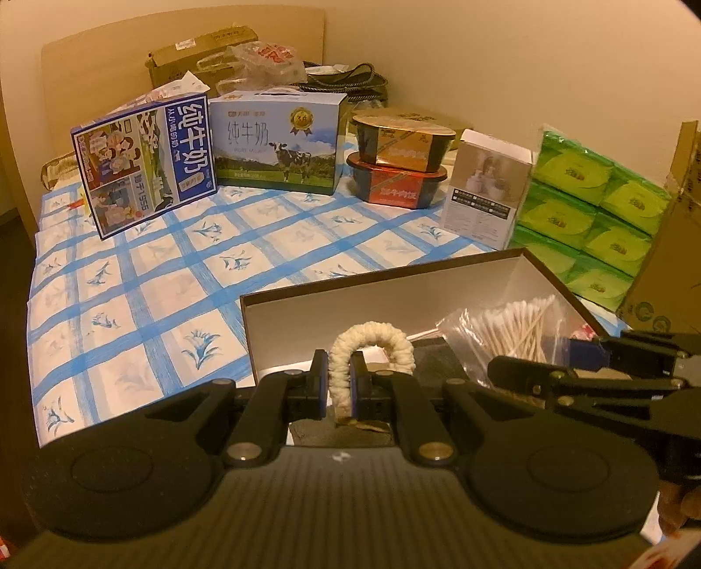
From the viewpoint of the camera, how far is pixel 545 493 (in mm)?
40

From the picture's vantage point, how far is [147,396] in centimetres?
29.7

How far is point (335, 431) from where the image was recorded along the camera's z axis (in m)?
0.285

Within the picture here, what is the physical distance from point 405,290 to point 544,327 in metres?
0.169

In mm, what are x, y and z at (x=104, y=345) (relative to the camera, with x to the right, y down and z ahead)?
(-306, 87, 336)

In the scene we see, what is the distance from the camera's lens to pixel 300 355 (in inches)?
13.47

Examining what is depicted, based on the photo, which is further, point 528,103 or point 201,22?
point 201,22

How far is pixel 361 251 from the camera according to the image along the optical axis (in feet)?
1.714

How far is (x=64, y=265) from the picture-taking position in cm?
44.1

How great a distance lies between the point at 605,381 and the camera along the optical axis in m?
0.099

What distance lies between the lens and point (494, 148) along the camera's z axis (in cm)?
47.7

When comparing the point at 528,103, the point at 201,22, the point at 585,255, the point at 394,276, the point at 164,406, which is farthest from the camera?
the point at 201,22

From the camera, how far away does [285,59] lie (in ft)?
3.019

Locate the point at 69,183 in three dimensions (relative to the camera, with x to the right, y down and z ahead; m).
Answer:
(-0.815, -0.286, 0.702)

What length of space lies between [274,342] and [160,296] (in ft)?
0.711

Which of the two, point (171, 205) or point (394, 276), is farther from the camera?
point (171, 205)

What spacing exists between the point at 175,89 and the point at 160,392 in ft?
2.226

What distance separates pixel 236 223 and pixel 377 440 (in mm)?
443

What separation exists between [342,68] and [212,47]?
1.810 feet

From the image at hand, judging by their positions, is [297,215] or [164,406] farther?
[297,215]

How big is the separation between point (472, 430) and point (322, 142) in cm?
61.5

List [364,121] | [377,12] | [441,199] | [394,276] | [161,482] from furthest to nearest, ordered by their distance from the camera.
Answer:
[377,12], [441,199], [364,121], [394,276], [161,482]

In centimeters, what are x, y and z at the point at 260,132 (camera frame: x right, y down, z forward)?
(-16.0, -29.2, 59.9)
